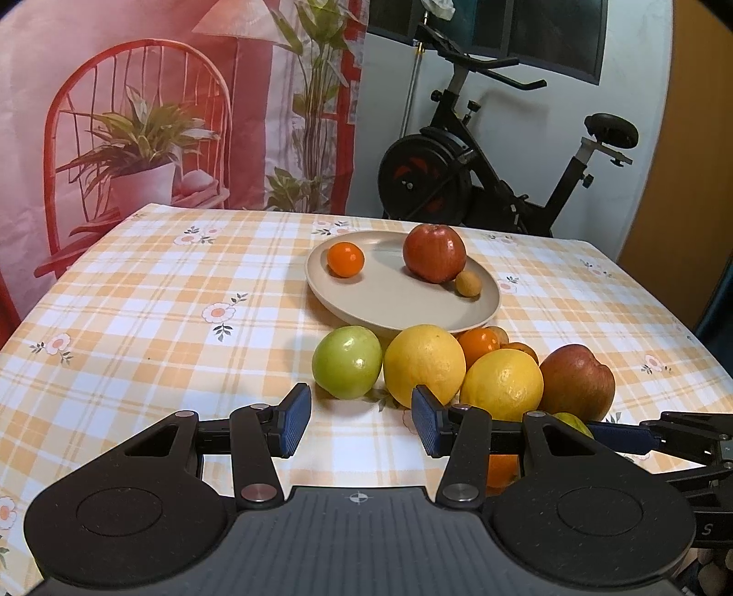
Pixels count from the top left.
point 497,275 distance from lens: 41.2 cm
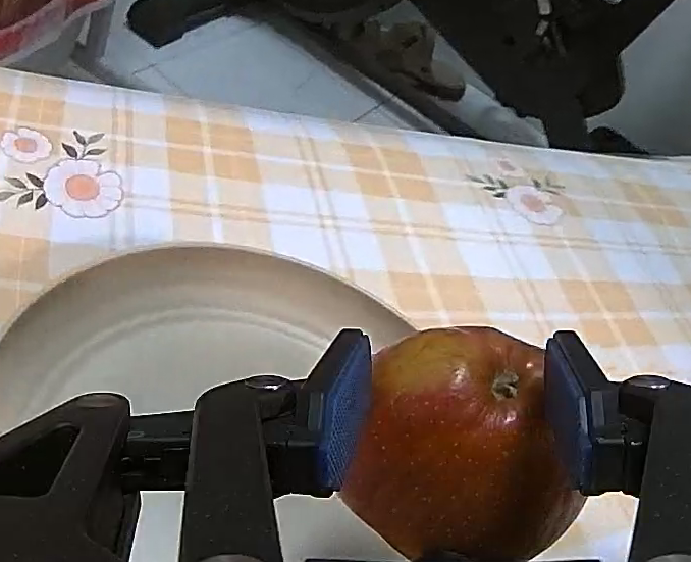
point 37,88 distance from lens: 37.5 cm
